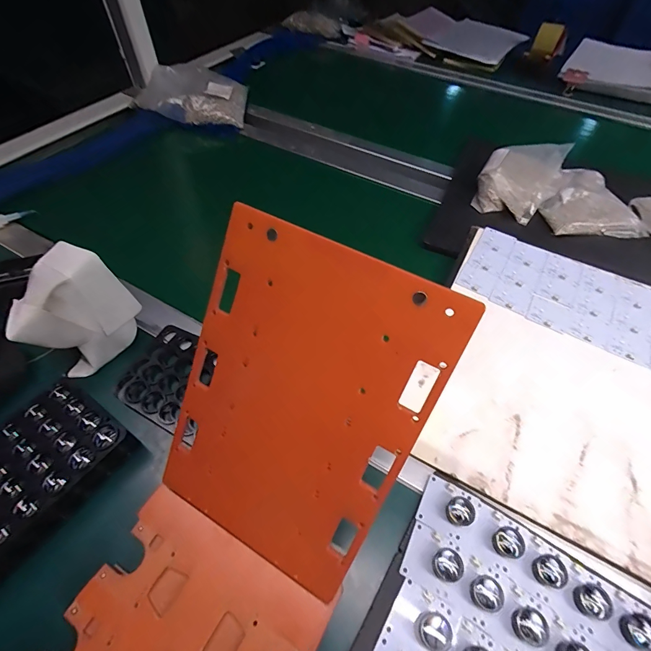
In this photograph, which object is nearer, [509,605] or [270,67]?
[509,605]

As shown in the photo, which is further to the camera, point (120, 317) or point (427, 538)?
point (120, 317)

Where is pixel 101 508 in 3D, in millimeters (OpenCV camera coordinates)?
(-206, 168, 329)

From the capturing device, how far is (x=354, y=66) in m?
1.045

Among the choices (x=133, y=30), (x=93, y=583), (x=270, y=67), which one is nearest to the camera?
(x=93, y=583)

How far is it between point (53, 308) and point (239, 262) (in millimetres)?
225

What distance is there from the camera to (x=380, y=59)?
3.317ft

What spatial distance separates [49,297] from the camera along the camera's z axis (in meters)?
0.330

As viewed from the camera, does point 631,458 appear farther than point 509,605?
Yes

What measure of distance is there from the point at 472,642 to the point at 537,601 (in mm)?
64

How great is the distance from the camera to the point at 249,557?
0.905 ft

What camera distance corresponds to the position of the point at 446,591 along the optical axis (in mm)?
288

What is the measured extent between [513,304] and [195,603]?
0.455 metres

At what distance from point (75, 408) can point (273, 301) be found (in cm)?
25.3

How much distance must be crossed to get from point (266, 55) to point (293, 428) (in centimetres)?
102.9

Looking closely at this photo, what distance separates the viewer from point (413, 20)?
1078mm

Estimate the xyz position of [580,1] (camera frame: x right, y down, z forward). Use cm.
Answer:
(113.6, -144.3, 159.2)

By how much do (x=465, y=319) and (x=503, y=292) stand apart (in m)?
0.331

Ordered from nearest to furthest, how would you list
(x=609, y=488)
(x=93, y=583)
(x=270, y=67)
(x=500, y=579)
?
(x=93, y=583) → (x=500, y=579) → (x=609, y=488) → (x=270, y=67)

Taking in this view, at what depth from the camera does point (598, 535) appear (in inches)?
12.39

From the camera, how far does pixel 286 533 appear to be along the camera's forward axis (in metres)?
0.255

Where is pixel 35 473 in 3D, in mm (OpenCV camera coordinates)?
(-250, 128, 308)

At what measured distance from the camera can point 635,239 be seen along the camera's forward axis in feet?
1.785
